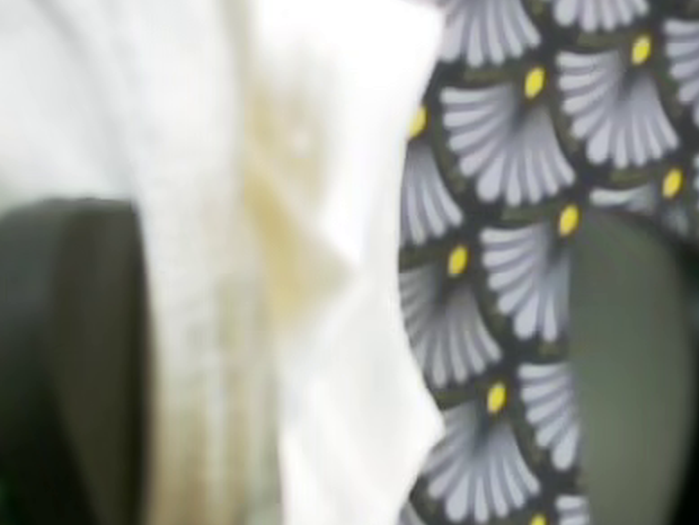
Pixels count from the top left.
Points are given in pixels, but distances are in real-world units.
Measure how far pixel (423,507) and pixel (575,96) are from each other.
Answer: ~8.9 cm.
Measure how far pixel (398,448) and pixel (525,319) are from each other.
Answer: ~3.8 cm.
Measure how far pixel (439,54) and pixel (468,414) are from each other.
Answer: ~7.1 cm.
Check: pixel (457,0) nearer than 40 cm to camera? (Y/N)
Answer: Y.
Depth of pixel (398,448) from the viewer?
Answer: ~18.9 cm.
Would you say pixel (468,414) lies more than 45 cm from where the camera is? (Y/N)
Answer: N.
